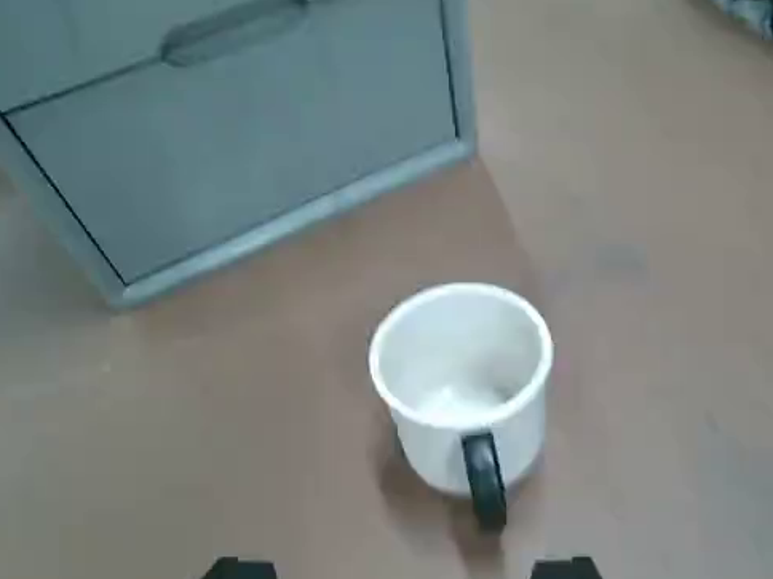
The physical width of the white cup comes out to 0.088 m.
The distance from the camera to the drawer handle is 0.415 m.
The white cup lies at roughly 0.378 m from the camera.
The drawer handle @ 253,21 lies at a distance from the white cup @ 462,354 of about 0.271 m.
